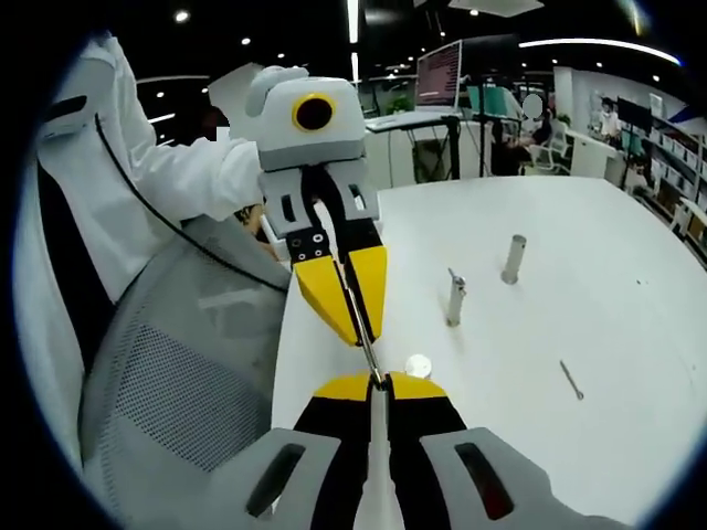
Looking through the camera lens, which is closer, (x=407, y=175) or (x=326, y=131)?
(x=326, y=131)

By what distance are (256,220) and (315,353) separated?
77.0 cm

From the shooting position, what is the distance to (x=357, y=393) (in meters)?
0.085

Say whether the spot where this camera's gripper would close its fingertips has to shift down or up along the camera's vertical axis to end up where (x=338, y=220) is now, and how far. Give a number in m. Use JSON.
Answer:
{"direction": "up", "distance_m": 0.094}

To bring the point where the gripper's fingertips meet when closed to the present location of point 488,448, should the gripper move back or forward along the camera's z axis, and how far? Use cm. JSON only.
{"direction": "back", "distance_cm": 8.2}

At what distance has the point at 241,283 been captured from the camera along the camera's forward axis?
0.294 meters

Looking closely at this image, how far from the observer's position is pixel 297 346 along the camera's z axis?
255 mm

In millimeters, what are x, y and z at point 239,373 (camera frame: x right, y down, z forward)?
(-152, 123, 231)

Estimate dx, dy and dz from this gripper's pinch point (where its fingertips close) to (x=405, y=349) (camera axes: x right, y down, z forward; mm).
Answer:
(36, 19, 106)

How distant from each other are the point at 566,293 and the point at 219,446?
18.05 inches

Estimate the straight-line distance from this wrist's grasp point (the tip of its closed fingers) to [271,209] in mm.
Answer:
118

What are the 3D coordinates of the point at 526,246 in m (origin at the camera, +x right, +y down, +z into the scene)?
(0.261, -0.040, 0.321)

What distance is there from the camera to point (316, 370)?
228mm

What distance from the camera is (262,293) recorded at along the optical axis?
0.318 metres

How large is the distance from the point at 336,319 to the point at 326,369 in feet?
0.490

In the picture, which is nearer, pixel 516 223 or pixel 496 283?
pixel 496 283

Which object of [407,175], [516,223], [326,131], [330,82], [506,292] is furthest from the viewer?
[407,175]

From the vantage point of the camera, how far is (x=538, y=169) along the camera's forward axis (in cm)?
171.9

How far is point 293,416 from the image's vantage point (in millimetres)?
188

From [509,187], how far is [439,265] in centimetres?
38.8

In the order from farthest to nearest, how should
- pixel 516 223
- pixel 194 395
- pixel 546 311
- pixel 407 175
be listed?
pixel 407 175
pixel 516 223
pixel 546 311
pixel 194 395

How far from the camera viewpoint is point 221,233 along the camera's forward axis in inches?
11.10

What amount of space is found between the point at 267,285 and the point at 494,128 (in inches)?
95.16

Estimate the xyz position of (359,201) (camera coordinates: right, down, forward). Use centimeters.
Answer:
(-0.5, -4.4, 14.6)

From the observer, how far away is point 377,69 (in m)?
3.665

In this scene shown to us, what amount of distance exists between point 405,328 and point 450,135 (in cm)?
77.7

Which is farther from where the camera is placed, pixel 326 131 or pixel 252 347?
pixel 252 347
